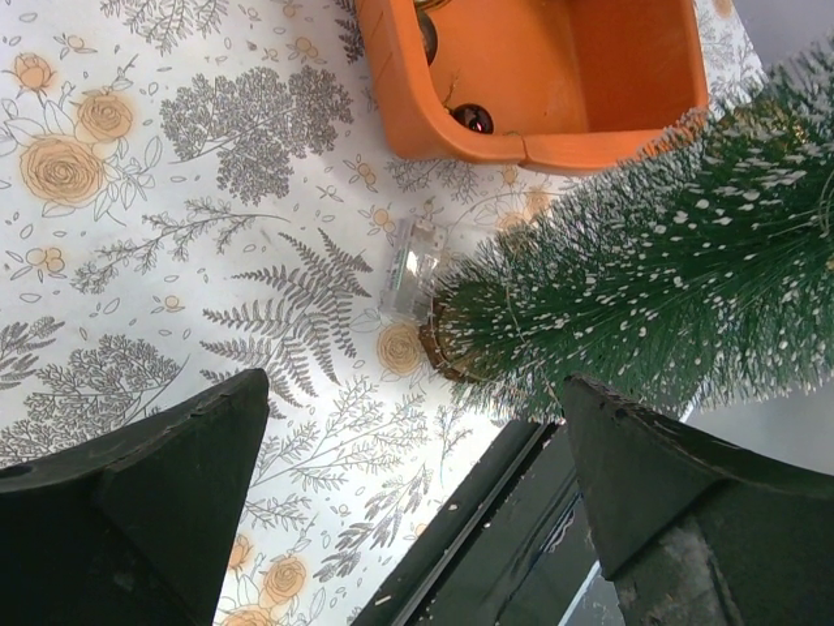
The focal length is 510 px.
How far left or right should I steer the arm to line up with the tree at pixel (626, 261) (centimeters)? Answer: Best guess: 7.4 cm right.
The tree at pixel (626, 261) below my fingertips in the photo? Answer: No.
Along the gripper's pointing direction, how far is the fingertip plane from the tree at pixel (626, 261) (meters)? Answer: 0.048 m forward.
